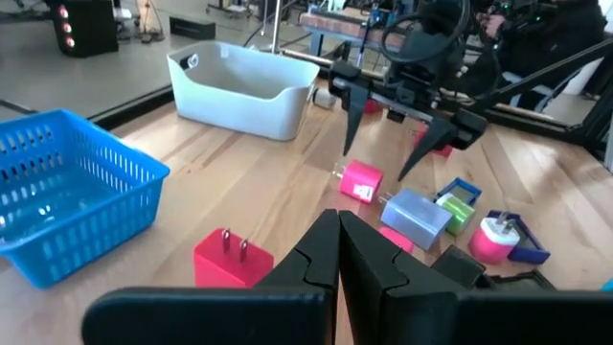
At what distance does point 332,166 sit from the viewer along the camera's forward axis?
407mm

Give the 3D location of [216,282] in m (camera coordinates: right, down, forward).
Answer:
(-0.058, 0.068, 0.197)

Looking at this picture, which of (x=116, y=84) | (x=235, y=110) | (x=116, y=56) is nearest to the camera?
(x=235, y=110)

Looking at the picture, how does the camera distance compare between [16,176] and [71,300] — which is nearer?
[71,300]

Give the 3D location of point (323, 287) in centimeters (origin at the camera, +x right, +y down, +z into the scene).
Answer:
(0.3, 2.1, 5.8)

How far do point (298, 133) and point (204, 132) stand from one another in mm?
136

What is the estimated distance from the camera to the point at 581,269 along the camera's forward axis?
31.1cm

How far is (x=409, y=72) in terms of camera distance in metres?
0.34

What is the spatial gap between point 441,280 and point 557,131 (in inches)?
33.26

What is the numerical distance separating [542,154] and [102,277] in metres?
0.71

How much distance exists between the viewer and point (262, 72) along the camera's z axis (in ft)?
1.79

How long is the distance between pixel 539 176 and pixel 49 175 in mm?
653

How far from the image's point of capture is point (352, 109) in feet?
1.18

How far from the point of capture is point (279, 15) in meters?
0.61

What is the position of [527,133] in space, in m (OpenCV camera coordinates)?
(0.498, -0.096, 0.700)

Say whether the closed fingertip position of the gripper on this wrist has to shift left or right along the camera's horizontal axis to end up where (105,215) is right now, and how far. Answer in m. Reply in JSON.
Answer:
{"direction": "left", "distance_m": 0.155}

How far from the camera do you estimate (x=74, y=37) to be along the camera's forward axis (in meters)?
2.94

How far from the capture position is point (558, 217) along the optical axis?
1.279ft

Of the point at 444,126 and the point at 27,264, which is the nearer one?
the point at 27,264

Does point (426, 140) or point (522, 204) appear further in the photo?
point (522, 204)

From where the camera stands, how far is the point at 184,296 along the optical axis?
0.117 ft

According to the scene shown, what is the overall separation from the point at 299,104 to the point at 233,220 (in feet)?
0.66

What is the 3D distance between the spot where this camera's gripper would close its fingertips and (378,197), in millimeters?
265

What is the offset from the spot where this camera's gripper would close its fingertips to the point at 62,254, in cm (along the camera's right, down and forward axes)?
(-17.5, 3.4, 9.6)

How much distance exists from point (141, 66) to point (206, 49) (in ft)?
10.29

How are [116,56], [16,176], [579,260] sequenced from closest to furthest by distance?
[16,176], [579,260], [116,56]

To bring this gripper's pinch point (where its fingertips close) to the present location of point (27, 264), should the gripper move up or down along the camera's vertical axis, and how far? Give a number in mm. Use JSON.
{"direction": "down", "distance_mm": 35}
